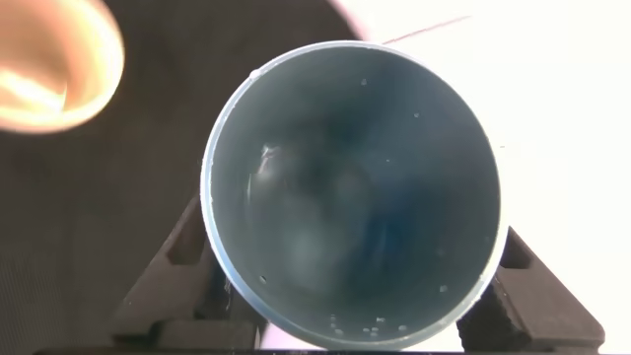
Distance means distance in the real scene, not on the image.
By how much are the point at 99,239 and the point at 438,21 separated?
499mm

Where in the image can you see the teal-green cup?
(352, 192)

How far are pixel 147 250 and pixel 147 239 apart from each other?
1.0 cm

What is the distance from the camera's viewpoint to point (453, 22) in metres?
0.459

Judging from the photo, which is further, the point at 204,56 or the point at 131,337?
the point at 204,56

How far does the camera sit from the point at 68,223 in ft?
0.797

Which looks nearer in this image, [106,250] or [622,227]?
[106,250]

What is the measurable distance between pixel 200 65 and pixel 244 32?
7.3cm

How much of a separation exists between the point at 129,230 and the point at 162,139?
0.085 m

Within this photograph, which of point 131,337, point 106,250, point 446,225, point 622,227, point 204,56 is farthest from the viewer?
point 622,227

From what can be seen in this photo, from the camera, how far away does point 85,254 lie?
0.250m

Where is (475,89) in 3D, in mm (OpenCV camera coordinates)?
(234, -132, 459)

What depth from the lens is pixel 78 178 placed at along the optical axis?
9.76 inches

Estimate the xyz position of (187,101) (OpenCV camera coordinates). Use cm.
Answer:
(-12.3, -7.8, 31.3)

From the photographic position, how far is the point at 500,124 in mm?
452

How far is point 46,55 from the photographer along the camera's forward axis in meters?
0.223

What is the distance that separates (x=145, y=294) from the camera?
7.2 cm

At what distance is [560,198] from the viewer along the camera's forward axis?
1.438ft
